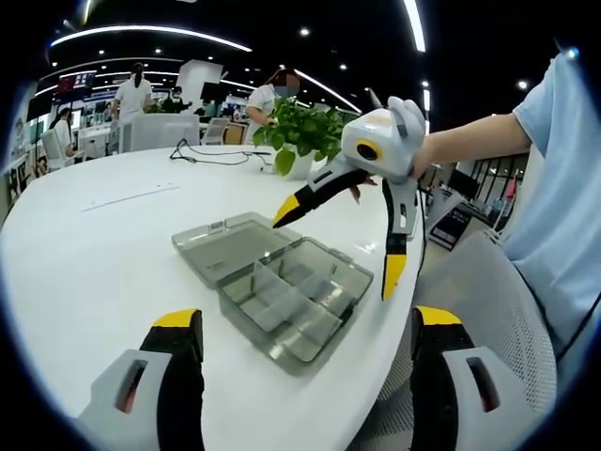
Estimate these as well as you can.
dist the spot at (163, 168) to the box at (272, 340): 66.1 cm
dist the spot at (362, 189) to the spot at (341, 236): 54.1 cm
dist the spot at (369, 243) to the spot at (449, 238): 303.5 cm
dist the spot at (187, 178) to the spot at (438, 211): 150.8 cm
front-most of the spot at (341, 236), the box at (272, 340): The box at (272, 340)
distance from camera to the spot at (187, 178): 49.5 cm
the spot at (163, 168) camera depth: 52.7 cm
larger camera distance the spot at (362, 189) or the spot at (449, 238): The spot at (449, 238)
